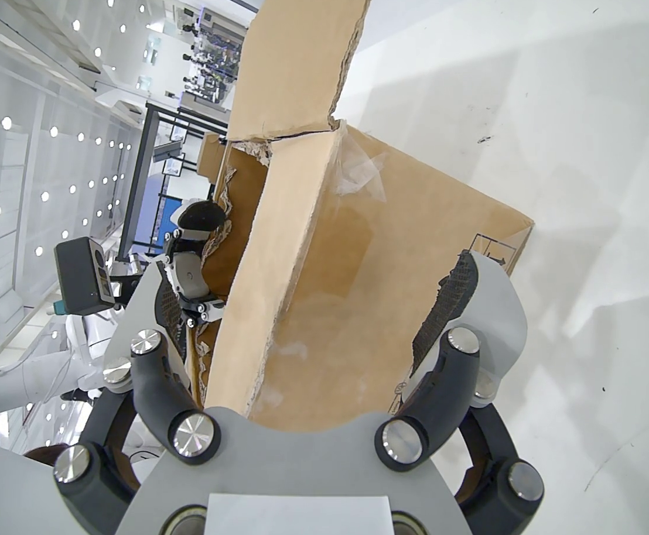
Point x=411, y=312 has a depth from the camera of 170 millimeters.
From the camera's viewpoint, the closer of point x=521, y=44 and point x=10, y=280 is point x=521, y=44.
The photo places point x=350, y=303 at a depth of 151 millimeters.
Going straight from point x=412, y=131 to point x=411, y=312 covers 215 millimeters.
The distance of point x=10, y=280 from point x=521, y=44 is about 6514 millimeters.
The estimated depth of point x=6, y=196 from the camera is 3616 millimeters.
